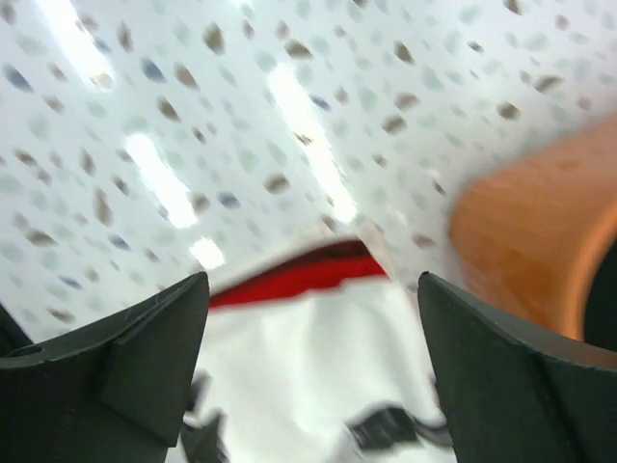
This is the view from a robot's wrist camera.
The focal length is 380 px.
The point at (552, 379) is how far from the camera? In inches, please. 2.6 in.
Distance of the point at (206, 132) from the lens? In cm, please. 32.5 cm.
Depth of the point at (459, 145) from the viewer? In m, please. 0.358 m.
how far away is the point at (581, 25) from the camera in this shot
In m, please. 0.346 m.
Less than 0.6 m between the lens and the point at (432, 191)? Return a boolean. True
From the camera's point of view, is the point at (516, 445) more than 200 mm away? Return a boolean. False
